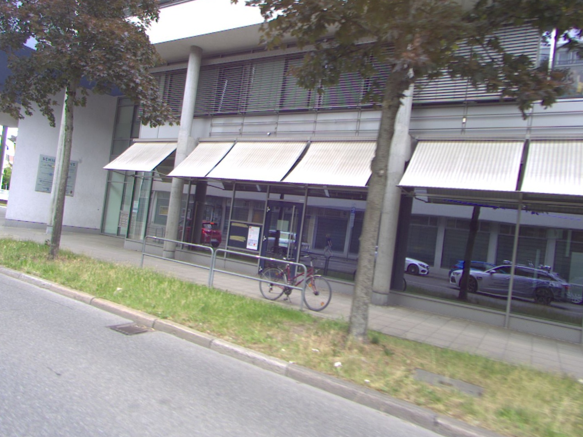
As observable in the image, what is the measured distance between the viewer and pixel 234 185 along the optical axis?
13.2m

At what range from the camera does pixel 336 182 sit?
387 inches

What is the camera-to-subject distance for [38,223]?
1962cm

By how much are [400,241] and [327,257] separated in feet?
20.8

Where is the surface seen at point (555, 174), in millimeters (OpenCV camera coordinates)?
(5141, -821, 7875)

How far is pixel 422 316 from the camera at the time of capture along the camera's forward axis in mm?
8949

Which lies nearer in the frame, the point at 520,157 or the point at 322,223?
the point at 520,157

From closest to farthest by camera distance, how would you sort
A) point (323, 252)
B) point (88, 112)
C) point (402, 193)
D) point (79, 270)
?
point (79, 270) < point (402, 193) < point (323, 252) < point (88, 112)

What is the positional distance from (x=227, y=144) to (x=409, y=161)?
5897 millimetres

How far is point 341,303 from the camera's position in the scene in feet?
30.8

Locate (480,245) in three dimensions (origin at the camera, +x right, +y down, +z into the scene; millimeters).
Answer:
(9378, 1285, 20009)

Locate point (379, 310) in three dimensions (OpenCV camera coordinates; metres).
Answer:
(2.02, 2.01, 9.18)

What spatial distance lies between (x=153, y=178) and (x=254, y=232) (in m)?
5.23

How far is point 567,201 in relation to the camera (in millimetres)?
8430

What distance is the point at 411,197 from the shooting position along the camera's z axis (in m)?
10.4

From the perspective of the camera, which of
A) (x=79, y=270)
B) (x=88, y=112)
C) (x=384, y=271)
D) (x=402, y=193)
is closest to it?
(x=79, y=270)

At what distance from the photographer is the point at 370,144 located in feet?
34.7

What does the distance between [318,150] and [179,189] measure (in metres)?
5.23

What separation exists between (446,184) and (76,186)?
730 inches

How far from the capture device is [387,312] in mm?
8931

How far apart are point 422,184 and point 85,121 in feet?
59.7

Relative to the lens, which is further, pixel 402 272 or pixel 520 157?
pixel 402 272

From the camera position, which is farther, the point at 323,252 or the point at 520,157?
the point at 323,252
